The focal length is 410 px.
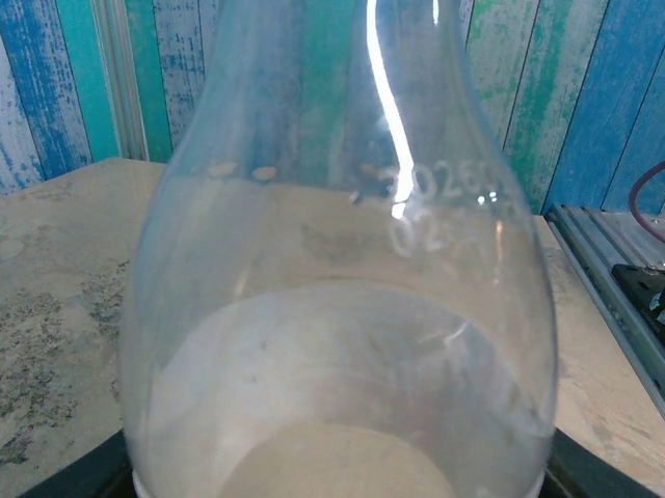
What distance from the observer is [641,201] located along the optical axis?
1.971ft

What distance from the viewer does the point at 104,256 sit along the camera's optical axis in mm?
406

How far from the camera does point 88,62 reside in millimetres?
641

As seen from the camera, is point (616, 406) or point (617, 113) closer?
point (616, 406)

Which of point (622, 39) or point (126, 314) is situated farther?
point (622, 39)

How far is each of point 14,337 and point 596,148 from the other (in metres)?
0.715

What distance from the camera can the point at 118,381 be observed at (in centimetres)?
26.8

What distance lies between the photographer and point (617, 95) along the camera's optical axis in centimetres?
54.9

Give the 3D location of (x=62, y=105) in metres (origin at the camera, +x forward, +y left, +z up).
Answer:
(0.607, 0.411, 0.219)

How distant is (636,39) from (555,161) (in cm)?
17.3

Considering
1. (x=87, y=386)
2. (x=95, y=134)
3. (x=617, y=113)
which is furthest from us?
(x=95, y=134)

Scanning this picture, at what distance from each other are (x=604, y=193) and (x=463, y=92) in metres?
0.272

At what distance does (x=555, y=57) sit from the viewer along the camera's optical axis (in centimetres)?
54.3

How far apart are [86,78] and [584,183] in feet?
2.606

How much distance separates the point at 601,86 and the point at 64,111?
779 mm

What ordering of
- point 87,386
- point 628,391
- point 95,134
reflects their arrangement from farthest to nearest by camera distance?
point 95,134 > point 628,391 > point 87,386

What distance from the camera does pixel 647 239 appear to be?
1.745 ft

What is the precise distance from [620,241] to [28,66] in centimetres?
82.5

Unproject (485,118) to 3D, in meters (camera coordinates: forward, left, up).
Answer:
(0.585, -0.219, 0.190)

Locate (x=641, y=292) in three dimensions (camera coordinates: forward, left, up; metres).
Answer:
(0.397, -0.304, -0.042)

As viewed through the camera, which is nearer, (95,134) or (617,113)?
(617,113)

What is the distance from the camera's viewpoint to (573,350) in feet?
1.066

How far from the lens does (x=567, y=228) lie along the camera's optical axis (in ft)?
1.817
